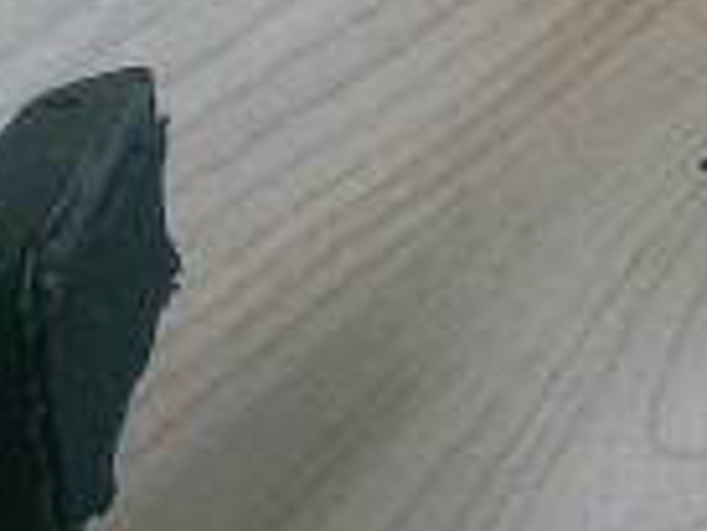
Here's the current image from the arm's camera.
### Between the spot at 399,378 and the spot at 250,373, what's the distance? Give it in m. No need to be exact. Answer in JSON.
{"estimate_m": 0.02}

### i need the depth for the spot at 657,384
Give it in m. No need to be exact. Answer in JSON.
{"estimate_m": 0.16}

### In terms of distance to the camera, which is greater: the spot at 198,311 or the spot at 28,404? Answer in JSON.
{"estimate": "spot at 198,311"}

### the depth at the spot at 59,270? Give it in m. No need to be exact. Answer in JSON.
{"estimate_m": 0.08}

